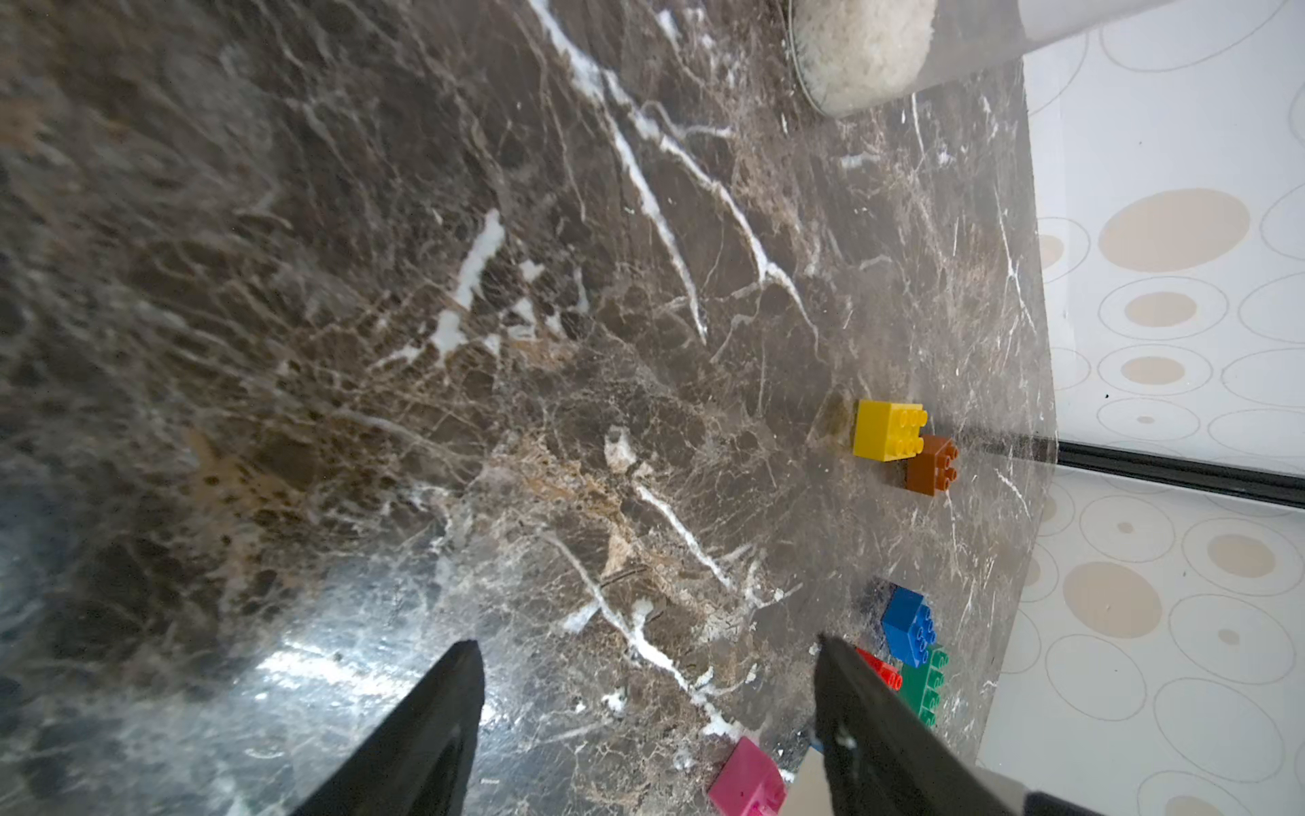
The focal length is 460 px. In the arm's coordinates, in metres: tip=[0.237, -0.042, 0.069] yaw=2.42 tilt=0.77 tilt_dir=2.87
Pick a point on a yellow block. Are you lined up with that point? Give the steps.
Yellow block: pixel (890, 423)
Going straight down, the gripper lands at: (516, 558)
Offset right in the picture: about 0.218 m
Offset up in the picture: about 0.014 m
Picture right, in the arm's axes = (cos(yaw), sin(yaw)) = (cos(2.42), sin(2.42)) = (-0.751, 0.661)
Picture up, in the arm's axes = (-sin(yaw), cos(yaw)) = (-0.661, -0.751)
Move = offset right * picture right + offset up * picture up = 0.218 * (-0.751, 0.661) + 0.014 * (-0.661, -0.751) = (-0.173, 0.134) m
Target = tip + move = (0.237, -0.042) + (-0.173, 0.134) = (0.064, 0.092) m
Distance to move = sqrt((-0.173)^2 + 0.134^2) = 0.219 m
Lined up (within 0.02 m)? 0.219 >= 0.02, so no
